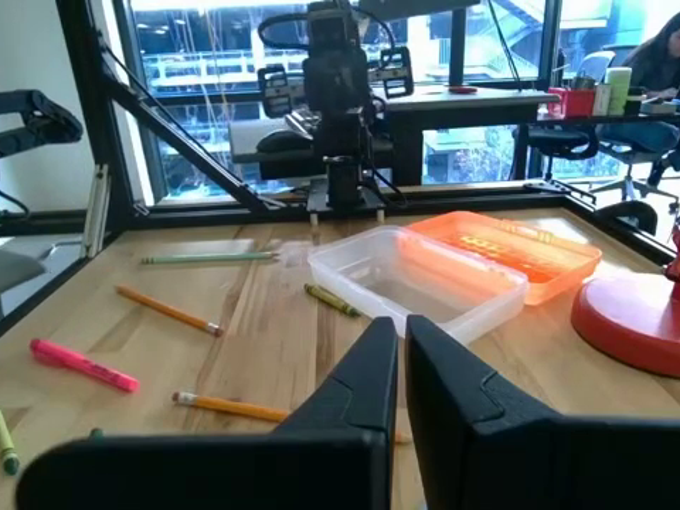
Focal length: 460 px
Please tell me whether the point at (366, 180) or the olive crayon seen at (333, 299) is farther from the camera.

The more distant is the point at (366, 180).

From the camera's viewpoint, is the point at (38, 262) closer in than the point at (182, 316)? Reply YES or NO.

NO

Give me the depth of the lid seen at (510, 251). Use centimeters.

The lid seen at (510, 251) sits about 57.8 centimeters away.

Estimate how far from the lens the box seen at (418, 278) is. Use centimeters.

52.3 centimeters from the camera.

i need the depth for the point at (298, 271)
Use centimeters.

About 56.1 centimeters.

How far is the point at (451, 230) from where the picture was taken? Use centimeters.

It's 64.5 centimeters away.

Which has more distance from the camera: the point at (322, 302) or the point at (679, 398)?

Probably the point at (322, 302).

